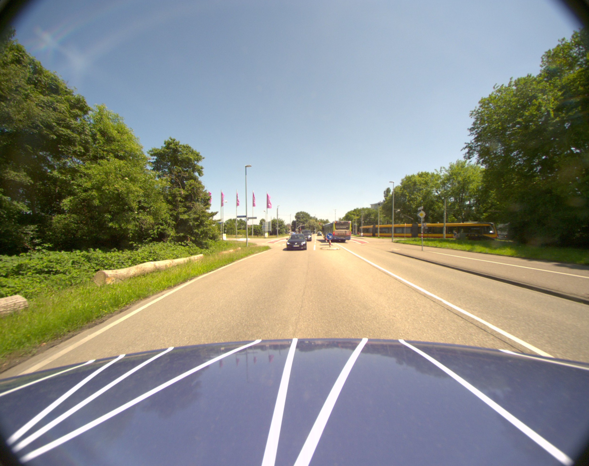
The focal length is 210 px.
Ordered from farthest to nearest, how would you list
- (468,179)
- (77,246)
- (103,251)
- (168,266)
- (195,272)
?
(468,179) → (77,246) → (103,251) → (168,266) → (195,272)

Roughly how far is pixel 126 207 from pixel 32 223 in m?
4.42

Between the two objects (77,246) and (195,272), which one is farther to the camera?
(77,246)

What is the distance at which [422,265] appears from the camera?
1054cm

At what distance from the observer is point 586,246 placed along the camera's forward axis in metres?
17.7

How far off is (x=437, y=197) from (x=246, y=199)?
5872cm

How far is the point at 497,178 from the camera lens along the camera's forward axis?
85.4ft

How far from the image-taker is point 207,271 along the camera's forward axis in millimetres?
8468

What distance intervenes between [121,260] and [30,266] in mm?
3031

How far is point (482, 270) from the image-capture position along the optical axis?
8587 millimetres

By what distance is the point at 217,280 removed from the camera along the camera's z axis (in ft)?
24.6

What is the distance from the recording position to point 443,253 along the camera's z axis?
14337 millimetres

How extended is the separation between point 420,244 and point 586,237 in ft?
43.1

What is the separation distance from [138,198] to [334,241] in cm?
2535

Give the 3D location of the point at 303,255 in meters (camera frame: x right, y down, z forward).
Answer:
(0.55, 1.43, 14.68)

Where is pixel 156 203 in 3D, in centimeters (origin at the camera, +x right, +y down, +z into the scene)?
(-841, -191, 1252)

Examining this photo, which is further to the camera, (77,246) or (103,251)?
(77,246)

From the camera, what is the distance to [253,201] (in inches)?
2075

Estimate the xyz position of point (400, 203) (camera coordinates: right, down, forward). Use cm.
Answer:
(3093, -950, 6131)

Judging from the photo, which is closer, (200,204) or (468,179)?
(200,204)

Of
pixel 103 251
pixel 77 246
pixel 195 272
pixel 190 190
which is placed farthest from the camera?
pixel 190 190

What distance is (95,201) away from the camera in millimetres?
8373

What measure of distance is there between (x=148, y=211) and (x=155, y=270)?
5.80 meters
